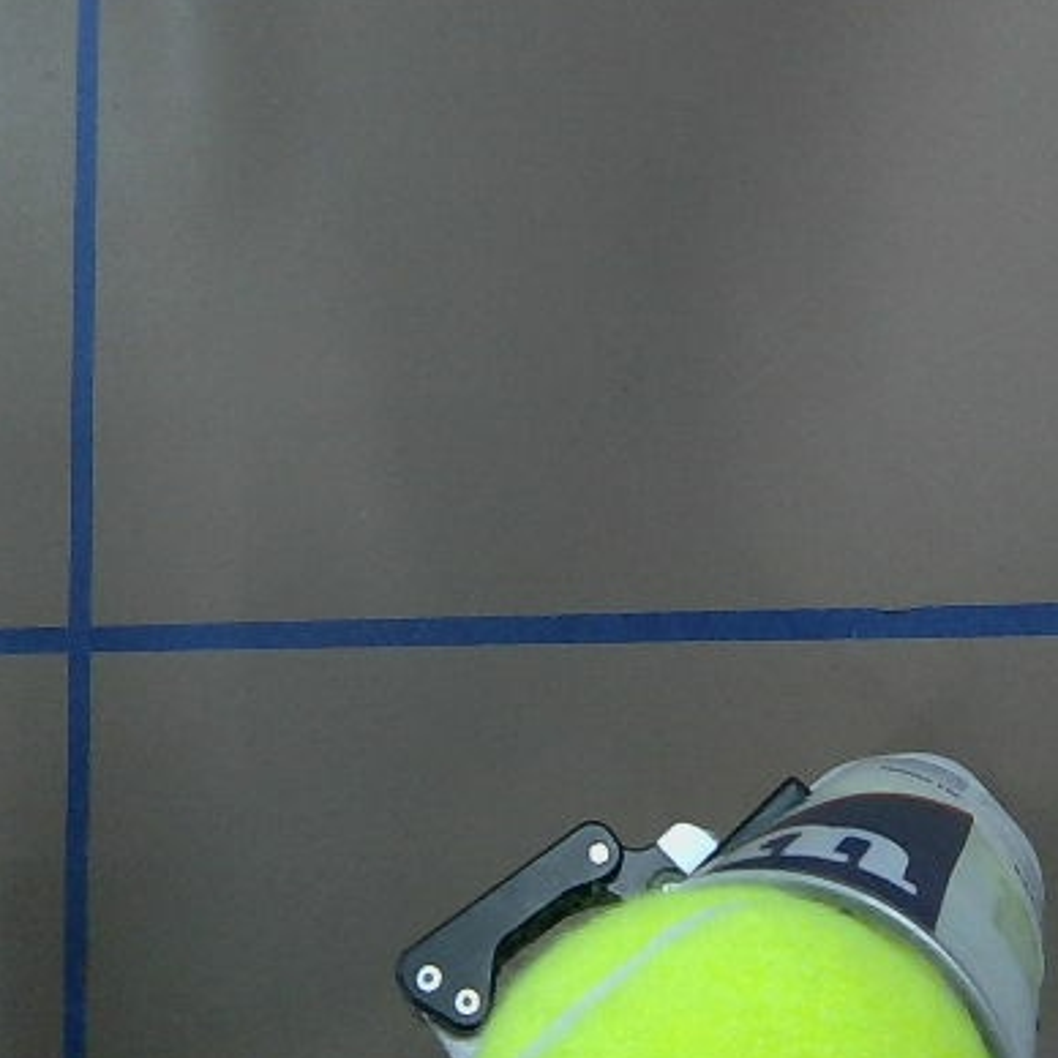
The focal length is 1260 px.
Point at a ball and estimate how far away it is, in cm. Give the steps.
Pixel: (710, 1010)
Opposite edges: (497, 1011), (966, 1011)
Apparent size = 966 - 497 = 469 px
Real size ~ 6.0 cm
Distance from the camera = focal length * real size / apparent size = 1260 * 6.0 / 469 = 16.1 cm
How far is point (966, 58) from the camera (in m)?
0.406
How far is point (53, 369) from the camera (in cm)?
49.4
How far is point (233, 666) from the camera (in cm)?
46.3
